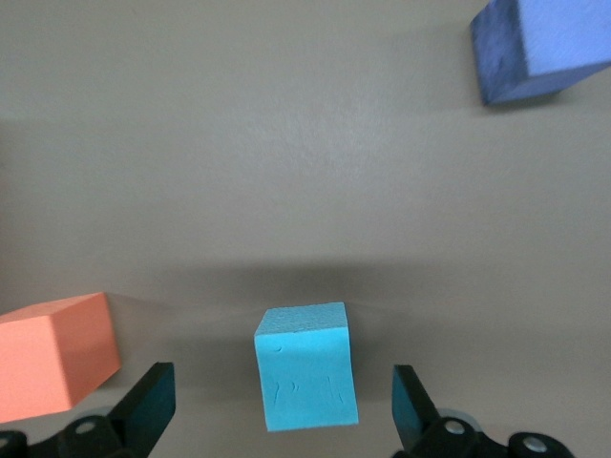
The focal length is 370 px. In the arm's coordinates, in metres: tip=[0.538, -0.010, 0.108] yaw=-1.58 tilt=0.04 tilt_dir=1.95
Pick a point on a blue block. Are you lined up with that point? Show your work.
Blue block: at (302, 343)
Where the gripper would land: (295, 321)
Offset right in the image ≈ 0.004 m
Offset up in the image ≈ -0.010 m
Image right, in the arm's axes = (cos(yaw), sin(yaw)) = (cos(-1.58), sin(-1.58)) = (-0.009, -1.000)
Image up, in the arm's axes = (-sin(yaw), cos(yaw)) = (1.000, -0.009)
Move = offset right · image right + offset up · image up = 0.004 · (-0.009, -1.000) + (-0.010) · (1.000, -0.009) = (-0.010, -0.004) m
Goal = tip + move = (0.538, -0.010) + (-0.010, -0.004) = (0.528, -0.014) m
Length of the move = √((-0.010)² + (-0.004)²) = 0.011 m
Lined up (within 0.02 m)? 0.011 < 0.02, so yes
